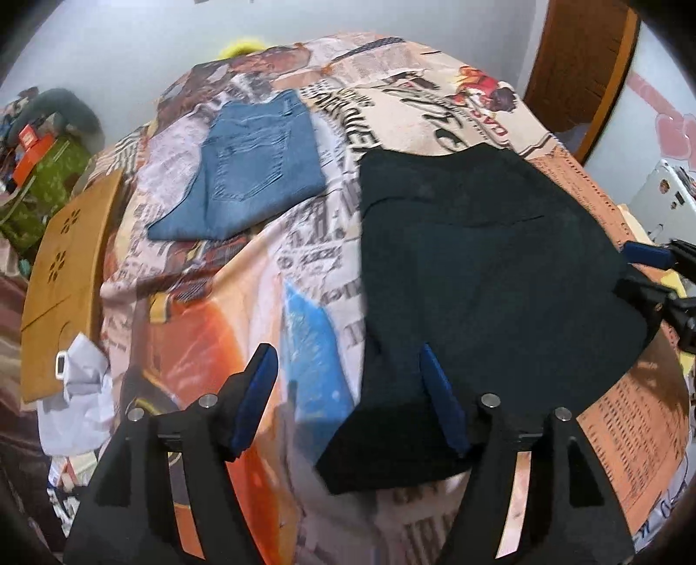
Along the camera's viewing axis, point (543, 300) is 5.1 in out.
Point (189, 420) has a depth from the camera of 2.4 in.
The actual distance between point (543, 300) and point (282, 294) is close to 7.7 in.
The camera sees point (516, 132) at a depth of 14.0 in.
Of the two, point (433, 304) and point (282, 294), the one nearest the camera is point (433, 304).
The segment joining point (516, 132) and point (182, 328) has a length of 22.4 in.
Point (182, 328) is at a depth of 8.6 in.
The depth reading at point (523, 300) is 5.2 in.
